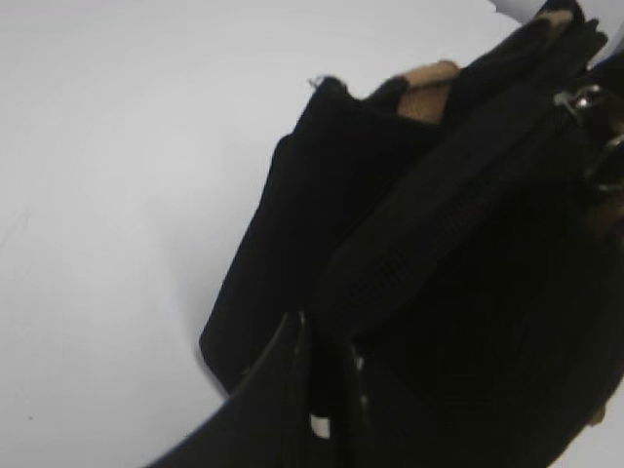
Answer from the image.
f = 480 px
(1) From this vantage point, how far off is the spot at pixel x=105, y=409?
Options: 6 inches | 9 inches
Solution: 9 inches
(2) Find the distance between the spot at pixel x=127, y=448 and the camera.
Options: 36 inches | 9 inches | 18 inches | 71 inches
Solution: 9 inches
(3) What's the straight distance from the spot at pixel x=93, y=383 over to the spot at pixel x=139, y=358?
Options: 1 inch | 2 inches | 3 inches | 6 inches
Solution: 1 inch
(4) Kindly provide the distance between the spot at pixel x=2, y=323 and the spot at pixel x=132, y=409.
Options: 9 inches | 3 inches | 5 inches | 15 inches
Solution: 3 inches
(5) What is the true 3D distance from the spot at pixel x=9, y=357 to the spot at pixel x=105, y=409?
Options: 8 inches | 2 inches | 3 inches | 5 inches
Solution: 2 inches
